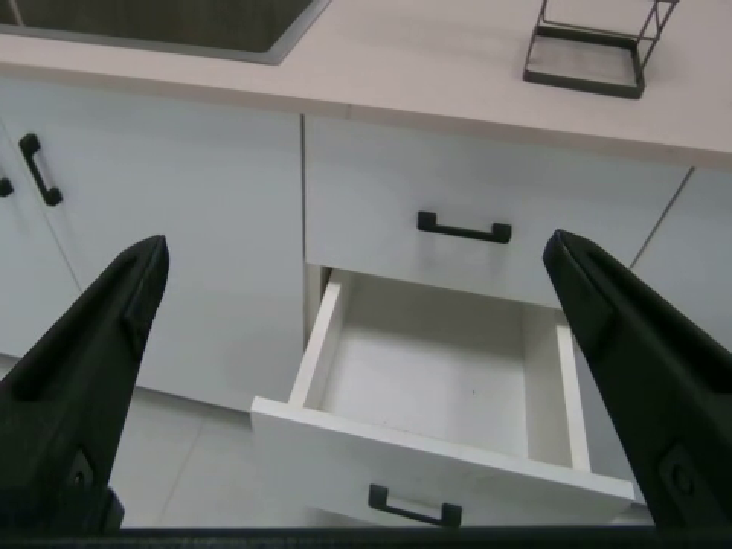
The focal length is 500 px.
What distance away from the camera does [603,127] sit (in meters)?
0.475

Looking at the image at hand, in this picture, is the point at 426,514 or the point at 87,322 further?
the point at 426,514

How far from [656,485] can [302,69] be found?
20.67 inches

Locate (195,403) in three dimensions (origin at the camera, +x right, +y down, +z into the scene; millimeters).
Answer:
(-370, 281, 1045)

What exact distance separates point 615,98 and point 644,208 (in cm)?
11.5

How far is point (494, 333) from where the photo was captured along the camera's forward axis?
81.6 centimetres

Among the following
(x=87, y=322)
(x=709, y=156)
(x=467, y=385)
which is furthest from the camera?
(x=467, y=385)

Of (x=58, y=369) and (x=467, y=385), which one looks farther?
(x=467, y=385)

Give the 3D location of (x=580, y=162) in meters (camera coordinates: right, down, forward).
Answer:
(0.205, -0.108, 0.499)

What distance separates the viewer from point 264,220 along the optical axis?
61.5 centimetres

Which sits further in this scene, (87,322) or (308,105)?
(308,105)

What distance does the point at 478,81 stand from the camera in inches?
21.08

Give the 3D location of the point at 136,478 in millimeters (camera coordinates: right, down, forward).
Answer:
(-453, 403, 936)

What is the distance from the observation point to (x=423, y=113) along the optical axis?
0.474m

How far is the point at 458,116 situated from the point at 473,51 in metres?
0.184

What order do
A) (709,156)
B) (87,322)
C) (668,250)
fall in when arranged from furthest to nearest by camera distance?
(668,250) → (709,156) → (87,322)

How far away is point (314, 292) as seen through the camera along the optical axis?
68.7 centimetres

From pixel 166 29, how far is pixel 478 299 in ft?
2.460

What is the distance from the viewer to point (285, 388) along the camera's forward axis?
85.9 cm

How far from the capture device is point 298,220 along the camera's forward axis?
60.6 cm

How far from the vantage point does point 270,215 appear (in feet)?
1.992

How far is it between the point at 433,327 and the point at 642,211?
1.211 feet

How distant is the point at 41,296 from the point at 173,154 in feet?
1.486
